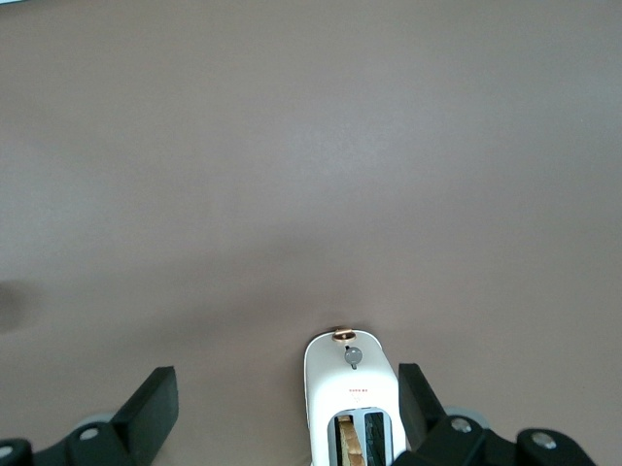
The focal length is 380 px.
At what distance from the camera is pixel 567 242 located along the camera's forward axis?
0.652 metres

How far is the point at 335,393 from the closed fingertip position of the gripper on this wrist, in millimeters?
391

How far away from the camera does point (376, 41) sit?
0.601 m

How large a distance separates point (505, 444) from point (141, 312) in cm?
65.2

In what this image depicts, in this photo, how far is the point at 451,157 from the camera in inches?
24.73

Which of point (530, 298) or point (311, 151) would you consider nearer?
point (311, 151)

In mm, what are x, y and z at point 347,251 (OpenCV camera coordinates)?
(58, 30, 644)

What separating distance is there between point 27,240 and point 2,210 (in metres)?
0.062

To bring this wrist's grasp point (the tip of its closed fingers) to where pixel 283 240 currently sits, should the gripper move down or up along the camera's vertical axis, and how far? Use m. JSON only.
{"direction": "up", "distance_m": 0.050}

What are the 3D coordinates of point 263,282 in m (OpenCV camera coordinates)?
(-0.085, 0.082, 0.647)

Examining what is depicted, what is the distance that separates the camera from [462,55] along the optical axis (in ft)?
1.993

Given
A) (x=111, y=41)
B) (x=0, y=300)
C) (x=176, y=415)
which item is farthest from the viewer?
(x=0, y=300)

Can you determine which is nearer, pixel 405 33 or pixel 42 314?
pixel 405 33

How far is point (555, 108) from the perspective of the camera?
2.040 ft

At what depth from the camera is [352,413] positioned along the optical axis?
524 mm

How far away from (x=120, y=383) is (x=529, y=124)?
0.838 metres

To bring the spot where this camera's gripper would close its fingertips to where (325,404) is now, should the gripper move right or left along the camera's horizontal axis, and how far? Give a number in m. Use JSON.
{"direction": "right", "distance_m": 0.027}

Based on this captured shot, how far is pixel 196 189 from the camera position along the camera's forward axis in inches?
24.56

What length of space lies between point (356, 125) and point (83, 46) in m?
0.452

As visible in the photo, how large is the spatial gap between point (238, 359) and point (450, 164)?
49.7 cm

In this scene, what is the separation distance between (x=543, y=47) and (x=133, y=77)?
667mm

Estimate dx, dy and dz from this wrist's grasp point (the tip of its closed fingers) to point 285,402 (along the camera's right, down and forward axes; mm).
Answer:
(-40, 244, 513)

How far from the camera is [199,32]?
59.2 centimetres

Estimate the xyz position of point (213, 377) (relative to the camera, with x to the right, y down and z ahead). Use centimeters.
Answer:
(-17.8, 25.4, 66.6)

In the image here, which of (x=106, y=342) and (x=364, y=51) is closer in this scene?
(x=364, y=51)

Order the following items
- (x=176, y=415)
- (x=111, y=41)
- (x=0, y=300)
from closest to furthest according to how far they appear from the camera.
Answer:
(x=176, y=415) < (x=111, y=41) < (x=0, y=300)

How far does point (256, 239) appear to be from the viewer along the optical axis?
63.7 cm
